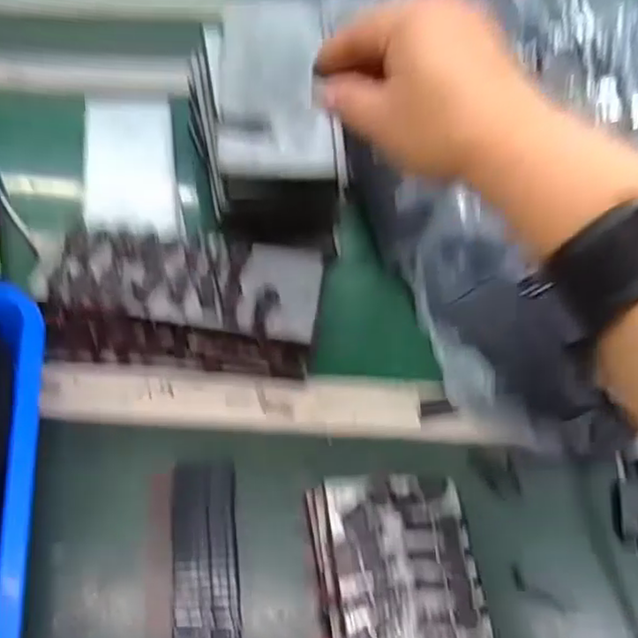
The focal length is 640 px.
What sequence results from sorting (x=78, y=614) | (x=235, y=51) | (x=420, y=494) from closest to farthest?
(x=78, y=614) → (x=420, y=494) → (x=235, y=51)

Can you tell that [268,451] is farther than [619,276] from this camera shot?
Yes

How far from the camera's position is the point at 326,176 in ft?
1.501

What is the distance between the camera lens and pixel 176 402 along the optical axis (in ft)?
1.431

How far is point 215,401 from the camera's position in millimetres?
442

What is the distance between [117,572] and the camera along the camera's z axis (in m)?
0.349

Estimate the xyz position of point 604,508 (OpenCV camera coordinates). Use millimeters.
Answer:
(181, 125, 428)

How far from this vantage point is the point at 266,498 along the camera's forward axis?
0.394 metres

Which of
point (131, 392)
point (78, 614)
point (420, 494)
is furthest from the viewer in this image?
point (131, 392)

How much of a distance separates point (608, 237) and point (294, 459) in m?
0.225

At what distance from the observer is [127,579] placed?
0.347 metres

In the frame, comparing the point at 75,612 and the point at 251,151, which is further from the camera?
the point at 251,151

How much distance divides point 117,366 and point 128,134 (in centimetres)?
29.8

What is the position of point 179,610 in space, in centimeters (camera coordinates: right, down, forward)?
(-7.9, 16.7, 33.4)

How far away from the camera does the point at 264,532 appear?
0.381m

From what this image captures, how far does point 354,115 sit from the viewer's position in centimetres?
33.6

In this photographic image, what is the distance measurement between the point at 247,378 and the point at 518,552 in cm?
21.2

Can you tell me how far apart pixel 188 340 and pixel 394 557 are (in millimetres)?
200

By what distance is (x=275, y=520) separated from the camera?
0.387 m

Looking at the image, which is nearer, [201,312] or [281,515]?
[281,515]

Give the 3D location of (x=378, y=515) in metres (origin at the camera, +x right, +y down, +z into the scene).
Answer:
(0.034, 0.118, 0.373)

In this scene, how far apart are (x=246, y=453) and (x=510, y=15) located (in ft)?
1.353

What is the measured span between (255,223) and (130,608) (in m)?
0.295
